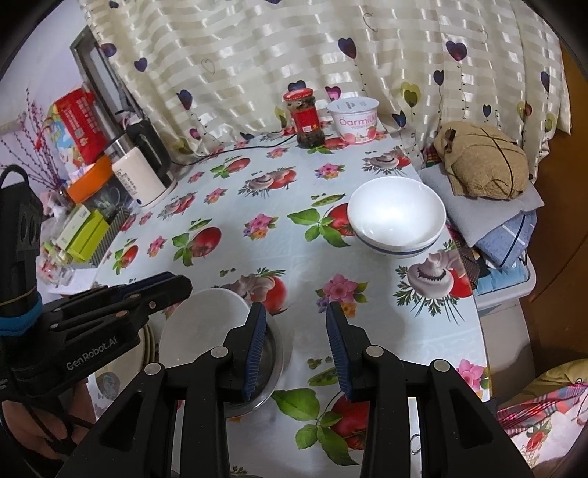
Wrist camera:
Question: What's the camera depth reading for pixel (291, 224) in cm? Round it. Number only.
Answer: 34

Question: What's the z-distance of pixel (436, 156) from the camera in cm? Round it. Number only.
Answer: 55

Question: Looking at this photo, what's the depth of pixel (155, 155) in cm? Round it. Number only.
Answer: 50

Question: At what distance from the camera does pixel (265, 204) appear in cm? Round it. Number only.
Answer: 39

